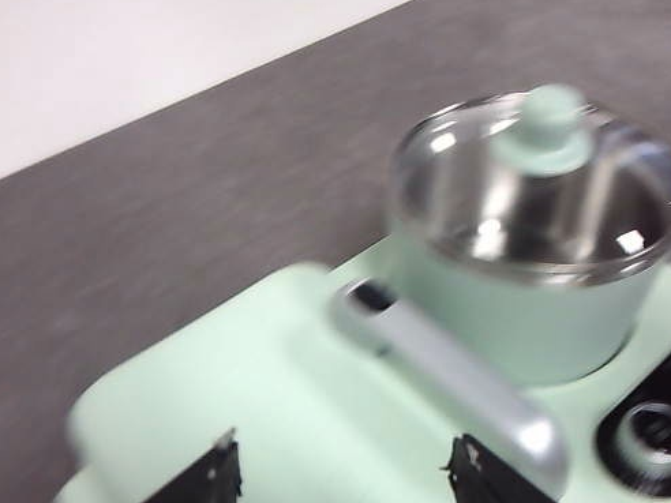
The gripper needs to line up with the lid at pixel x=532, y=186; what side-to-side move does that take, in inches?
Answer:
right: 3.8 in
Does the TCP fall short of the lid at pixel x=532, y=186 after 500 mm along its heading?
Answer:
nope
